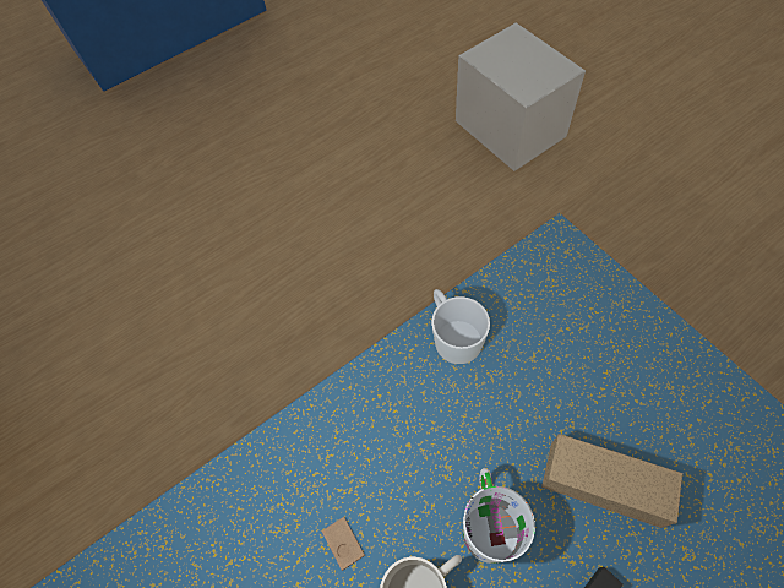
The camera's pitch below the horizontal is 61°.
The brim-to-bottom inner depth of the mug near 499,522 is 11.7 cm.
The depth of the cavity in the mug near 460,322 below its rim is 7.4 cm.
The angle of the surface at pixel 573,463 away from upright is 90°.
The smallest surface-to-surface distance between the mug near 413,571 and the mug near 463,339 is 29.6 cm.
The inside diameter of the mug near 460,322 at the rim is 8.7 cm.
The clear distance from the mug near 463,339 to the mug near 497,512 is 18.4 cm.
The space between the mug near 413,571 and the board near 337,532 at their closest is 4.7 cm.
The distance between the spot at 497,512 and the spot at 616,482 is 17.6 cm.
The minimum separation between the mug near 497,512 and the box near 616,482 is 6.1 cm.
